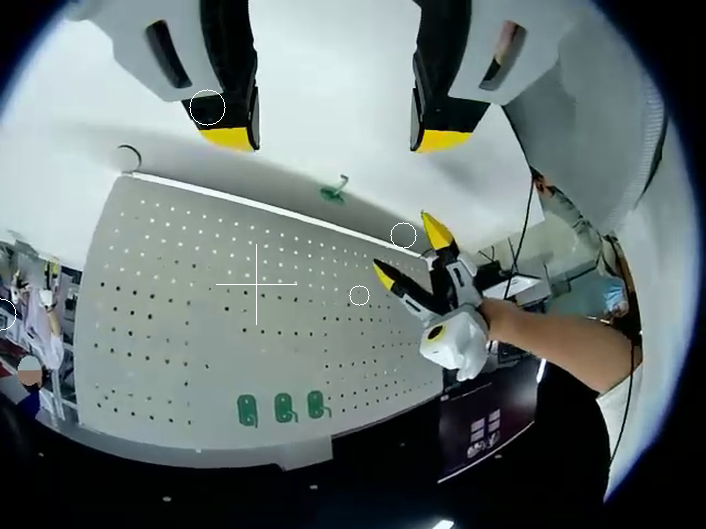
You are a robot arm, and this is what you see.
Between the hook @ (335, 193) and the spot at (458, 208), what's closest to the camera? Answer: The hook @ (335, 193)
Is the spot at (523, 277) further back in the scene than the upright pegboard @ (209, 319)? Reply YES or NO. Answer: YES
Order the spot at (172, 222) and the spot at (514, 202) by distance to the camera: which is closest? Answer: The spot at (172, 222)
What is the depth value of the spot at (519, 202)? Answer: 15.1 in
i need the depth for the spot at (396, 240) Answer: 20.7 in
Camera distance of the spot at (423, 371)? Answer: 18.0 in
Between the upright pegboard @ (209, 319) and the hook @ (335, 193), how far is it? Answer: 10.1 in
